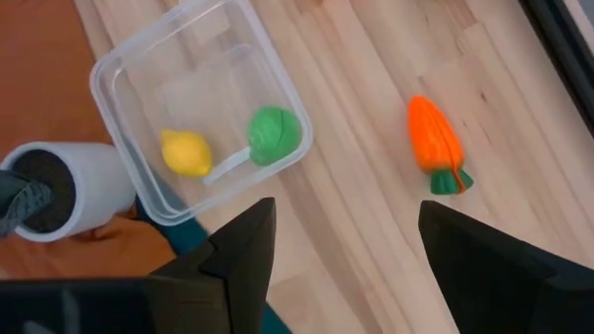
**Question:** Is the container at 194,73 within a radius of 8 in around the gripper fingertips? (Y/N)
**Answer:** N

**Question:** Which is closest to the pincers, the yellow lemon-shaped fruit at 188,156 or the carrot at 438,150?
**Answer:** the carrot

